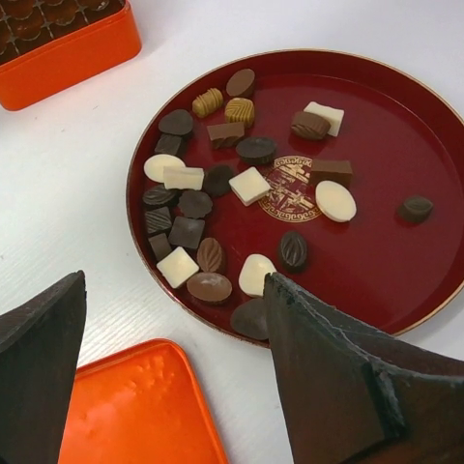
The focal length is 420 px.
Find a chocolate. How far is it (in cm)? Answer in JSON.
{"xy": [257, 147], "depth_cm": 38.6}
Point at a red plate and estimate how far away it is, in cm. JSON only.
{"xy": [389, 270], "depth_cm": 33.4}
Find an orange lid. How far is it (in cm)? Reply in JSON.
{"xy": [138, 420], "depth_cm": 31.6}
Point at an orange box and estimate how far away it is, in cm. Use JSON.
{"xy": [75, 48], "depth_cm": 45.3}
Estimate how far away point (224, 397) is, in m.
0.317
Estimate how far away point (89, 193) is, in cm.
41.9
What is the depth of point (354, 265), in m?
0.340
